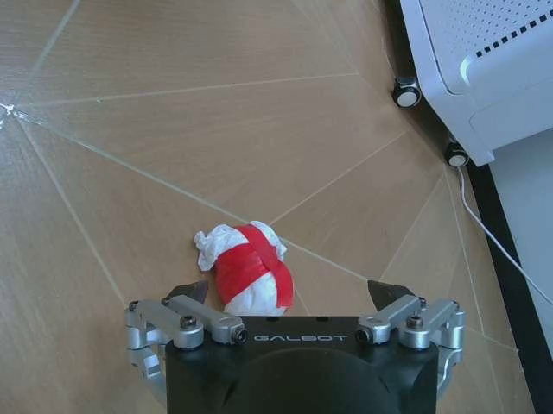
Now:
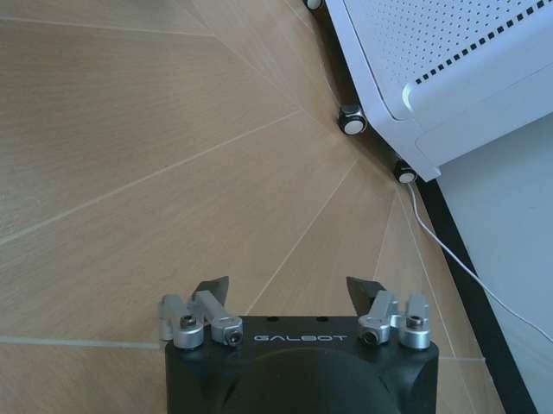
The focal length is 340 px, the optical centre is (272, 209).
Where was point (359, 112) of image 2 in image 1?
[414, 84]
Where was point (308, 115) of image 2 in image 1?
[363, 79]
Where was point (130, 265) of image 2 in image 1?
[202, 146]
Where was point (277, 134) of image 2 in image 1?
[332, 87]
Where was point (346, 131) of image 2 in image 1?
[399, 103]
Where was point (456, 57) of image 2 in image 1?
[522, 29]
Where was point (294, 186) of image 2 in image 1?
[341, 134]
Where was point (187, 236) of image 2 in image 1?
[246, 141]
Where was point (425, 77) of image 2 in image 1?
[486, 49]
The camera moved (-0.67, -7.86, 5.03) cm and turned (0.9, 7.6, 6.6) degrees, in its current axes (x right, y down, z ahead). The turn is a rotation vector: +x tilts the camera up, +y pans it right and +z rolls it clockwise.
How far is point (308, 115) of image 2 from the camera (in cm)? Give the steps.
Same point in image 1: (363, 79)
Lens distortion: small
Corrected for the turn = (363, 79) rotated by (-0.9, -7.6, -6.6) degrees = (301, 81)
Shift in y = 81 - 115 = -34 px
Pixels from centre = 81 - 209 = -128 px
Depth = (focal length * move down - pixels from centre * move ahead) / shift = (340 * (-7.86) - (-128) * 5.03) / (-34) = (-2672.4 - (-643.84)) / (-34) = -2028.56 / (-34) = 59.7 cm
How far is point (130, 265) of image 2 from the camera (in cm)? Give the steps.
Same point in image 1: (202, 146)
Lens distortion: small
Corrected for the turn = (202, 146) rotated by (-0.9, -7.6, -6.6) degrees = (147, 161)
Shift in y = 161 - 265 = -104 px
Pixels from centre = 161 - 209 = -48 px
Depth = (focal length * move down - pixels from centre * move ahead) / shift = (340 * (-7.86) - (-48) * 5.03) / (-104) = (-2672.4 - (-241.44)) / (-104) = -2430.96 / (-104) = 23.4 cm
